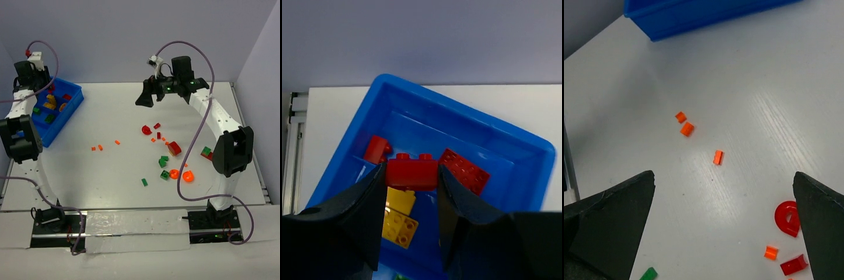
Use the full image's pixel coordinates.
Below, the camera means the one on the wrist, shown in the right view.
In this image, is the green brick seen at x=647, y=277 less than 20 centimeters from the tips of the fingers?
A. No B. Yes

A. No

